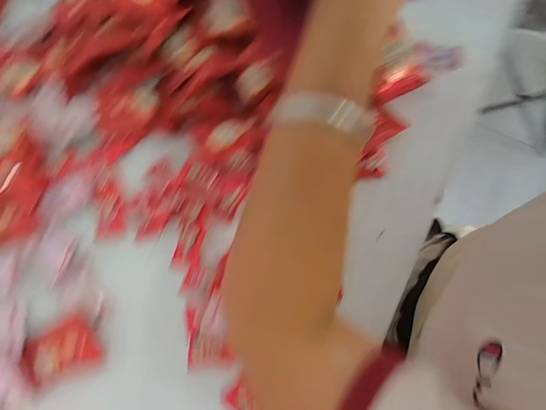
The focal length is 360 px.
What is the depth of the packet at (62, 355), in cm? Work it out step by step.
Edges: (20, 368), (98, 333)
True size ≈ 7.5 cm
Apparent size = √((98 − 20)² + (368 − 333)²) = 85 px
Distance = focal length × true size ÷ apparent size = 360 × 7.5 ÷ 85 = 31.8 cm
